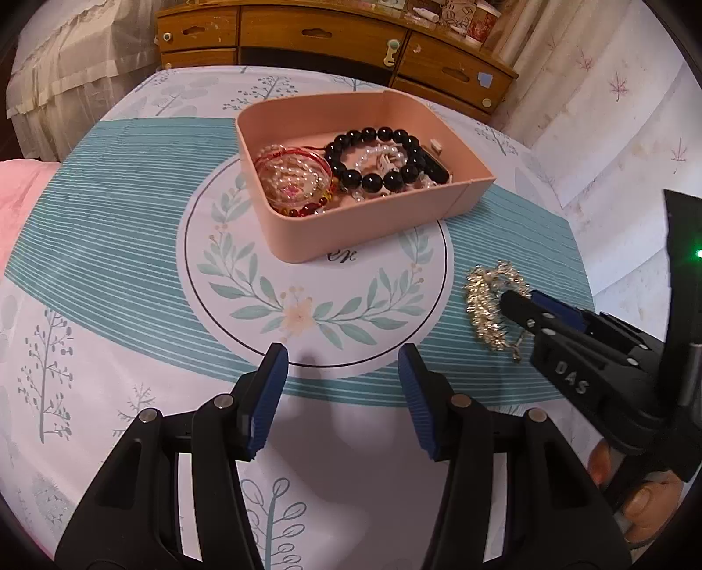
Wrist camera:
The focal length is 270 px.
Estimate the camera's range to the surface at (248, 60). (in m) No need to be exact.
The range from the camera to the surface at (248, 60) is 0.62 m.
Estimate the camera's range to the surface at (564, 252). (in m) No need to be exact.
The range from the camera to the surface at (564, 252) is 0.25 m.
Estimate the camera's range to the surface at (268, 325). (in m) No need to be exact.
The range from the camera to the surface at (268, 325) is 0.15 m.
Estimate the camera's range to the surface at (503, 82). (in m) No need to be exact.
The range from the camera to the surface at (503, 82) is 0.54 m.
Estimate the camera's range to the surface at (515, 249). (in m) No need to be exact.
The range from the camera to the surface at (515, 249) is 0.22 m.
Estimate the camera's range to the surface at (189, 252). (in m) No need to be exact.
The range from the camera to the surface at (189, 252) is 0.16 m.
